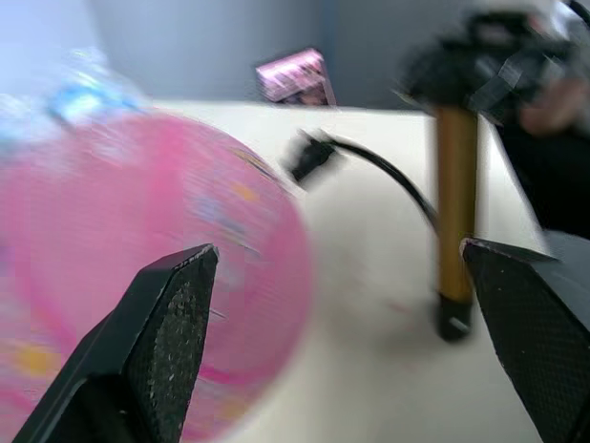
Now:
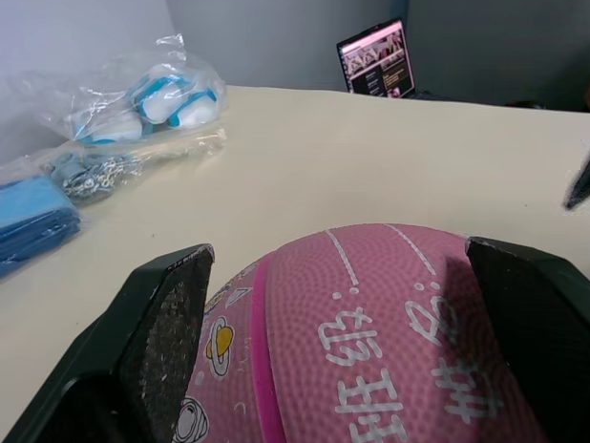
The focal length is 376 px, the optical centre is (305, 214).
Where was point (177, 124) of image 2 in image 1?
hidden
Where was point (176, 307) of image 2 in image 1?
on the gripper
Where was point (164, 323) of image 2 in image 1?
on the gripper
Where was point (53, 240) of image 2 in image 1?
out of view
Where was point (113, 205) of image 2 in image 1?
hidden
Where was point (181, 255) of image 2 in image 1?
on the gripper
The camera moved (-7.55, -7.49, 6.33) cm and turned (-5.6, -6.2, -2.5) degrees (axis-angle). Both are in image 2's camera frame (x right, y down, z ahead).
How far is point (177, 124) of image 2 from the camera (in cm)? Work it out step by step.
Match in image 1: hidden, so can't triangulate
Depth by eye ≈ 52.6 cm
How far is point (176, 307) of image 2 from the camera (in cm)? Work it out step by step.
Match in image 1: it moves with the camera, so can't triangulate
Depth by eye ≈ 7.6 cm
